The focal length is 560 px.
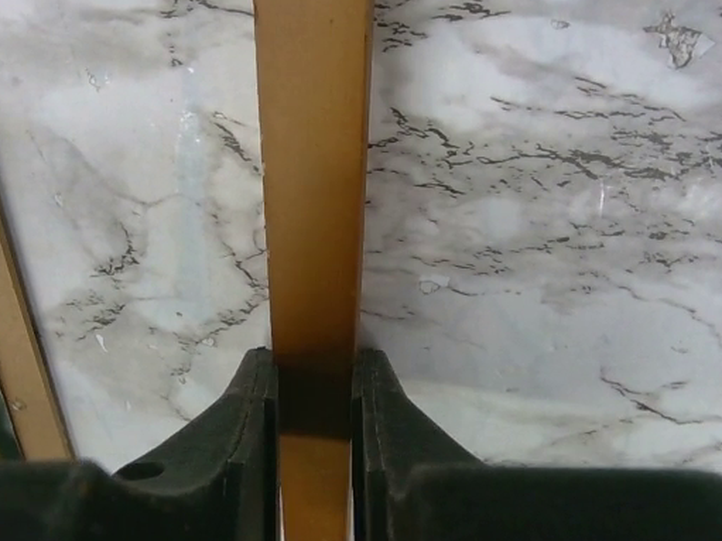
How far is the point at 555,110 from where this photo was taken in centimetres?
11.2

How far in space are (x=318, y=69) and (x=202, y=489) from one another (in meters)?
0.070

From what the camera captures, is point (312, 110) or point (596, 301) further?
point (596, 301)

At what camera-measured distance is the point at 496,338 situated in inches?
5.54

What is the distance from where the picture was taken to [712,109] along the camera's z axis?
0.351 ft

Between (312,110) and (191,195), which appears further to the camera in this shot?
(191,195)

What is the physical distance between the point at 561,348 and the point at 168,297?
105 millimetres

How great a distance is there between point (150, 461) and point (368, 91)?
7.1 cm

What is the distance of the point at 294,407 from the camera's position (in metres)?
0.137

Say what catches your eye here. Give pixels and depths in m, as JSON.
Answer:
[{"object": "marble bench", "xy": [570, 230], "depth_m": 0.124}]

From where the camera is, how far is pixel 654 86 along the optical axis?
4.20 inches

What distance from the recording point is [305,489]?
0.496 feet

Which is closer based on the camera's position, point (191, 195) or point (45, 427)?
point (191, 195)

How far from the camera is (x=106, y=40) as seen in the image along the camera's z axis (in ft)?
0.392

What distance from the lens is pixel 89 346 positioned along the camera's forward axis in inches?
6.58

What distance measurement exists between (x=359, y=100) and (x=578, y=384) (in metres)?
0.093

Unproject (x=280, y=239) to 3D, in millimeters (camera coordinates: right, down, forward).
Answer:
(-17, -6, 114)

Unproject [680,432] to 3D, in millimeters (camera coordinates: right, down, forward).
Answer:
(84, 43, 145)
